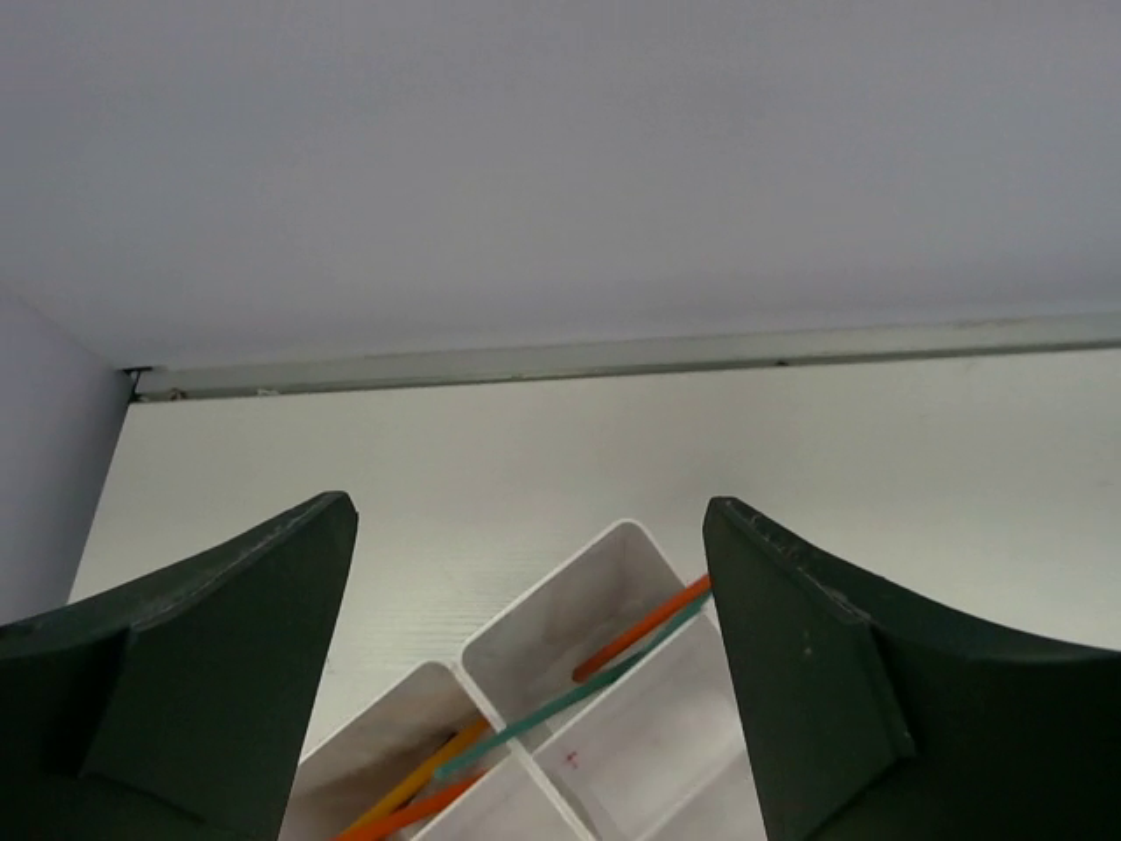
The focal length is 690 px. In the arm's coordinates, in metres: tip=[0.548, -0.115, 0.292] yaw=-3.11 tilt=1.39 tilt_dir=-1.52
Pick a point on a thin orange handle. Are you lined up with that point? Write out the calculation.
Thin orange handle: at (648, 621)
Going straight down, the gripper lands at: (594, 679)
Gap right in the picture: about 0.028 m
Gap up in the picture: about 0.015 m
Picture right, in the arm's axes = (cos(yaw), sin(yaw)) = (cos(-3.11), sin(-3.11)) = (-1.000, -0.032)
Picture up, in the arm's axes = (-sin(yaw), cos(yaw)) = (0.032, -1.000)
Move = gap right * picture right + gap up * picture up = 0.028 * (-1.000, -0.032) + 0.015 * (0.032, -1.000) = (-0.028, -0.016) m
Goal = tip + move = (0.548, -0.115) + (-0.028, -0.016) = (0.520, -0.131) m
Distance to move = sqrt((-0.028)^2 + (-0.016)^2) = 0.032 m
Lined up (within 0.02 m)? 0.032 >= 0.02, so no
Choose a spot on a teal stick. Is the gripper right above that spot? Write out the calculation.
Teal stick: at (608, 675)
Going straight down, the gripper lands at: (594, 679)
Gap right in the picture: about 0.010 m
Gap up in the picture: about -0.007 m
Picture right, in the arm's axes = (cos(yaw), sin(yaw)) = (cos(-3.11), sin(-3.11)) = (-1.000, -0.032)
Picture up, in the arm's axes = (-sin(yaw), cos(yaw)) = (0.032, -1.000)
Move = gap right * picture right + gap up * picture up = 0.010 * (-1.000, -0.032) + (-0.007) * (0.032, -1.000) = (-0.010, 0.007) m
Goal = tip + move = (0.548, -0.115) + (-0.010, 0.007) = (0.538, -0.108) m
Distance to move = sqrt((-0.010)^2 + 0.007^2) = 0.012 m
Lined up (within 0.02 m)? 0.012 < 0.02, so yes
